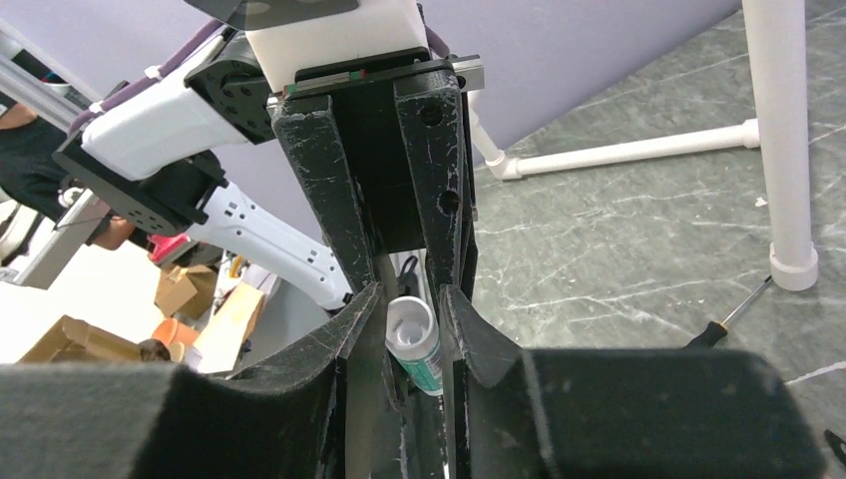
<question>How much space is there between your fingertips and the small white cylinder near (412, 341)? (in centimetres) A rough figure will do. Tell me briefly.</question>
<answer>About 2 cm straight-line.</answer>
